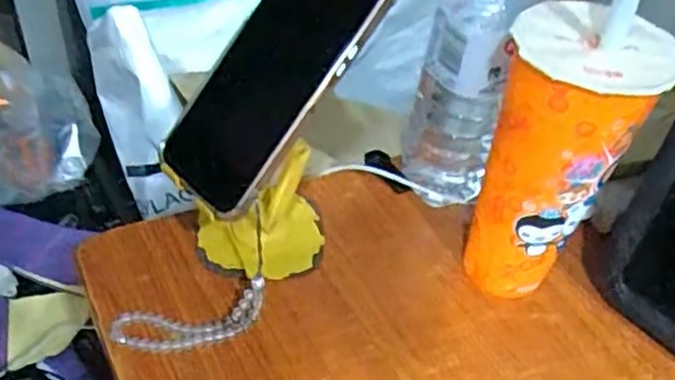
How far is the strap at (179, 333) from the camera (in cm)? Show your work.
Opposite edges: (111, 342), (264, 299)
Actual span ≈ 9.9 cm
Span in the image = √((264 − 111)² + (342 − 299)²) = 159 px
Focal length ≈ 680 px
Depth = focal length × actual span ÷ span in the image = 680 × 9.9 ÷ 159 = 42.3 cm
